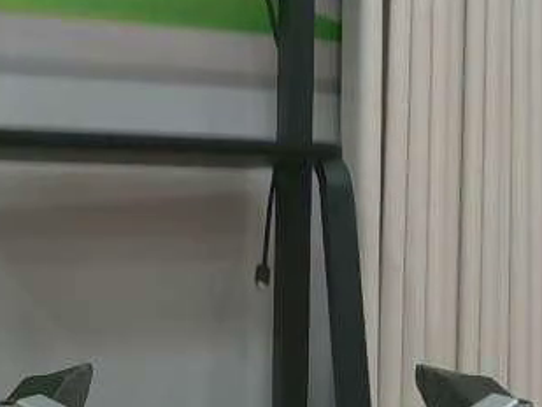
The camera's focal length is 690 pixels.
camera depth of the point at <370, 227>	101cm.
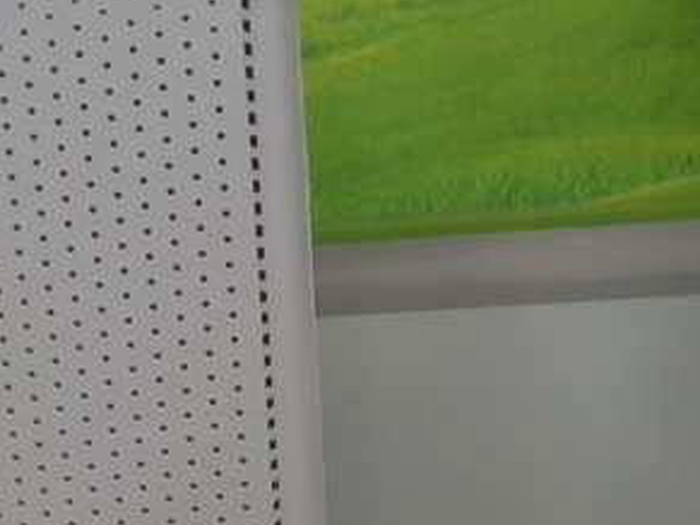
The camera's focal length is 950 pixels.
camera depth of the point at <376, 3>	110cm.
